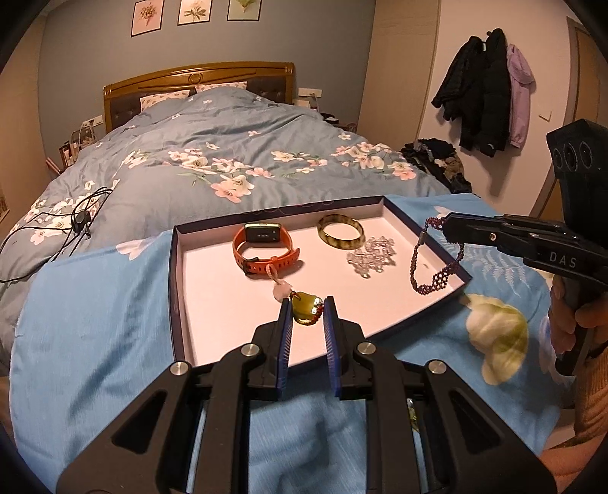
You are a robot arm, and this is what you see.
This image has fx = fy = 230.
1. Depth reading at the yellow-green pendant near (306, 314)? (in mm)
Approx. 123mm.
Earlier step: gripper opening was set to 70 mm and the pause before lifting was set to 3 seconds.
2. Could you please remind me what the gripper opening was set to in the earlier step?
The gripper opening was set to 70 mm.
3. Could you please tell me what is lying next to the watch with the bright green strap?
The watch's strap is actually orange, and a mottled bangle lies near it in the tray.
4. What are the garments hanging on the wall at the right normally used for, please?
They look like jackets or coats, which are normally worn to keep warm.
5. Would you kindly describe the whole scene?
This is a bedroom with a wooden-headboard bed covered in floral bedding, framed pictures on the wall and clothes hanging at the right. In front, a shallow white tray with dark edges holds several wearable accessories on a blue cloth. One gripper holds a shiny pendant over the tray, while another at the right holds a dark beaded bracelet.
